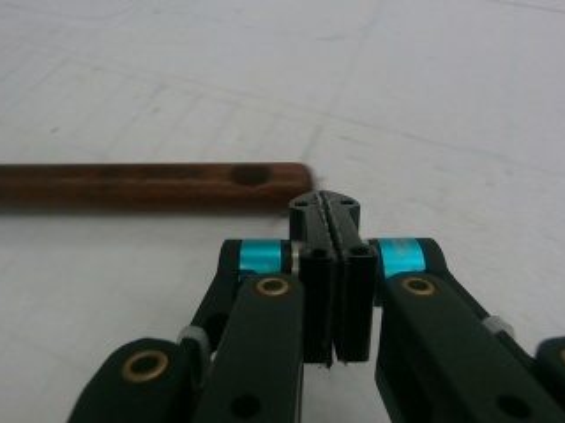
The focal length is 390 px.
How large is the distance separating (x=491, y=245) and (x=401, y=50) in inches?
4.46

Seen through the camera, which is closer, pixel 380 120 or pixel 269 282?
pixel 269 282

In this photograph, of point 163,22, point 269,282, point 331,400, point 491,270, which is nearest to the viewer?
point 269,282

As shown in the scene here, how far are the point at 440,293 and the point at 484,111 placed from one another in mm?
136

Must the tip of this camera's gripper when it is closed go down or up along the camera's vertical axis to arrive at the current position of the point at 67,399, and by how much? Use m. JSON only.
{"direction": "down", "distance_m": 0.047}

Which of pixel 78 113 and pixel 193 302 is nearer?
pixel 193 302

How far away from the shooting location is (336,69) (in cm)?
18.6

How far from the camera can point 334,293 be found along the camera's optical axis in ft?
0.24

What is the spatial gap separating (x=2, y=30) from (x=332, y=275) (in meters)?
0.24

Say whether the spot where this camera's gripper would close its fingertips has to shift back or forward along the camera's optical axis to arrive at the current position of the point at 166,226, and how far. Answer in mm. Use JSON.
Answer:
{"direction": "forward", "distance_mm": 26}

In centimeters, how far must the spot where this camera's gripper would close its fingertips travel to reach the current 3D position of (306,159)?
5.0

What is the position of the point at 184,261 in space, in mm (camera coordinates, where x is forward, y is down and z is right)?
(130, 17, -33)

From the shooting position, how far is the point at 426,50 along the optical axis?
0.19 meters

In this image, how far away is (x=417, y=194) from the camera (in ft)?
0.47

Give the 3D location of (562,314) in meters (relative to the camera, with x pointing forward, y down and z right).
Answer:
(0.118, 0.032, 0.087)

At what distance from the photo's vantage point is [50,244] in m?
0.14

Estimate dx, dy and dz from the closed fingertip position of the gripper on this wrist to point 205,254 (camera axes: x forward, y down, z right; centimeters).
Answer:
(1.9, 0.8, -3.5)

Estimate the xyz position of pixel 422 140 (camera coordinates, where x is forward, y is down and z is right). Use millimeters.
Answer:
(159, -30, 58)

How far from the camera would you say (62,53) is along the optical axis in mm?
197

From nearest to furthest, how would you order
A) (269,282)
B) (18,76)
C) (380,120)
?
(269,282) < (380,120) < (18,76)

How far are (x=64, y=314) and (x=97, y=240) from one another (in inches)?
1.06

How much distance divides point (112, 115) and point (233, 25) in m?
0.09

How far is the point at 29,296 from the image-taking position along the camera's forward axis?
0.12 meters

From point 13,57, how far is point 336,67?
0.17 metres

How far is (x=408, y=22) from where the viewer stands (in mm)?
208

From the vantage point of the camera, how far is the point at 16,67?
0.626 ft

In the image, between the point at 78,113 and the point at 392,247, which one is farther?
the point at 78,113
